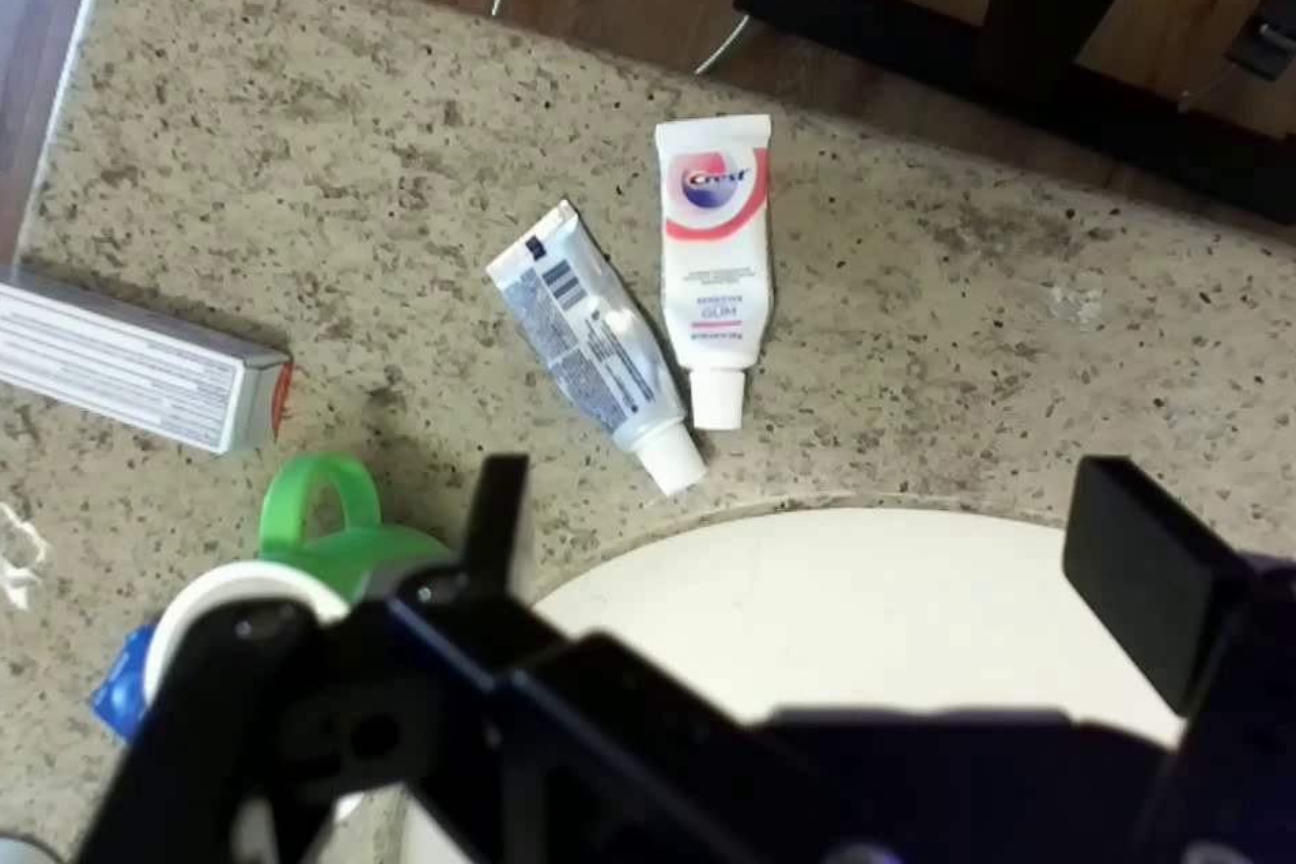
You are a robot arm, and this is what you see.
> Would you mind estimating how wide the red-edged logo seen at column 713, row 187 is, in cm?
3.1cm
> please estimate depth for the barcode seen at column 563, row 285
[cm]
33.3cm
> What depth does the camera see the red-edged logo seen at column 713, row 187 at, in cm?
32.1cm
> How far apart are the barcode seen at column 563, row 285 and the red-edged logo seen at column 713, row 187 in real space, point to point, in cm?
5.9cm
